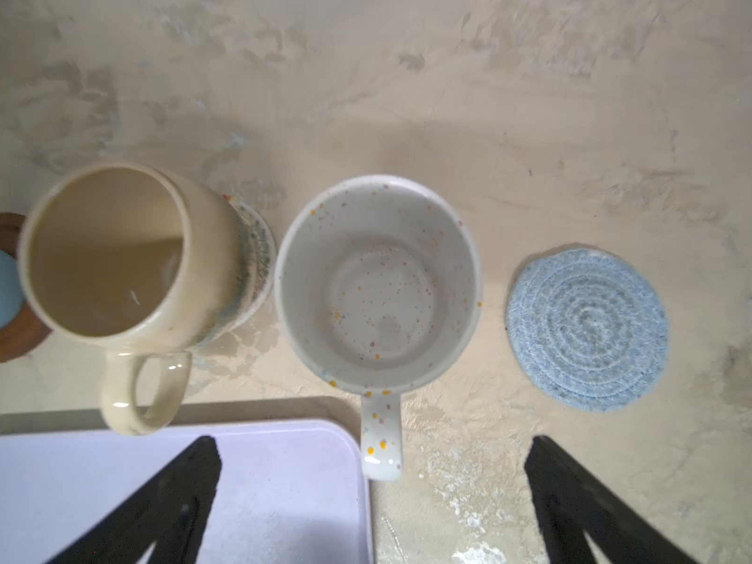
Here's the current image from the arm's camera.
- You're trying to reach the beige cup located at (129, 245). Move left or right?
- Left
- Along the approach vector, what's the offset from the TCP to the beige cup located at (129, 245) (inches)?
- Approx. 5.1in
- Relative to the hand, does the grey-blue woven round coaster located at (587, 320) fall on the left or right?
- Right
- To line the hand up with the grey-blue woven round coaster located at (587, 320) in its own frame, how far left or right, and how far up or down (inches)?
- Right 6.0in; down 1.5in
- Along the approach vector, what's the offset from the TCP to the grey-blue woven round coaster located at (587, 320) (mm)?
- Approx. 123mm
